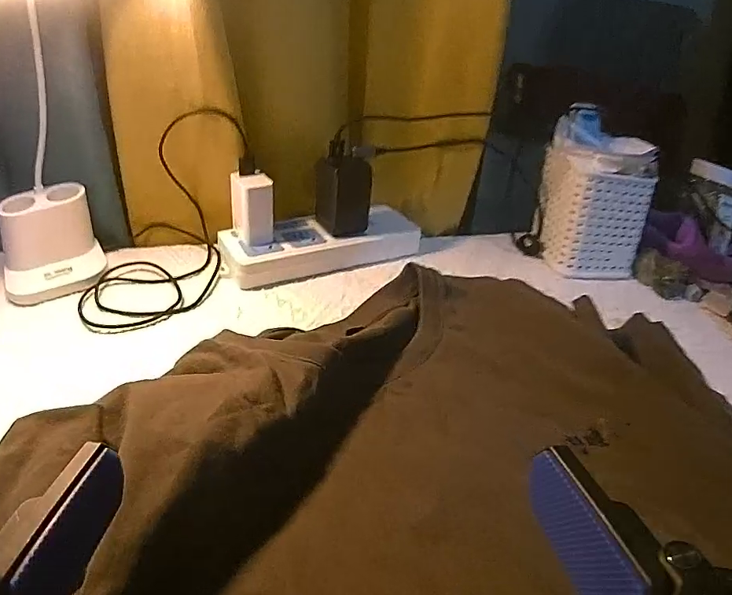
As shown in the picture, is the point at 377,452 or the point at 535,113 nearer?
the point at 377,452

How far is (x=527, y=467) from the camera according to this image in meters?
0.263

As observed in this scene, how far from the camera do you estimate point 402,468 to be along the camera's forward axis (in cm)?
25.9

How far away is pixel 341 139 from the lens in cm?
41.9

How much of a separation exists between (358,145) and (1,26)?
1.190 feet

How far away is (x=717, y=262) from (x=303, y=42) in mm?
498

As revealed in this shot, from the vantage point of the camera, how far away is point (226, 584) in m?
0.187

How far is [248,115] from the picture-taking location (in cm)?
40.0

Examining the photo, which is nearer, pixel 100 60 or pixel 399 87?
pixel 100 60

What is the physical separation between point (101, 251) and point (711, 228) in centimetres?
67.2

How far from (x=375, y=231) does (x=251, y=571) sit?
337 millimetres

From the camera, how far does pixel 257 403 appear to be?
0.242 metres

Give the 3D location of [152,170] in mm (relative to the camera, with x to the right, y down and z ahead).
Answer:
(-202, -123, 417)

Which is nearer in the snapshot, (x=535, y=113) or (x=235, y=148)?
(x=235, y=148)

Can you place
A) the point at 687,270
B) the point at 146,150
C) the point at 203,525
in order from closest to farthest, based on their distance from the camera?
the point at 203,525, the point at 146,150, the point at 687,270

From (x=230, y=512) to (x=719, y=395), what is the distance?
36.3 cm

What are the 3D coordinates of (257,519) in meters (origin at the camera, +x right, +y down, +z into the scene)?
(-0.052, 0.110, 0.217)

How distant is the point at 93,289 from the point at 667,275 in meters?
0.565

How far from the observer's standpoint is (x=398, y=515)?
232mm

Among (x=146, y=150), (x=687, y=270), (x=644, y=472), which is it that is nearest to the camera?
(x=644, y=472)

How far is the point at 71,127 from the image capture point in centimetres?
36.2

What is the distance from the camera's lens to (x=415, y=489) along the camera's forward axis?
0.248 meters

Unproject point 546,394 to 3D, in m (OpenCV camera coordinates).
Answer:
(0.122, 0.064, 0.304)
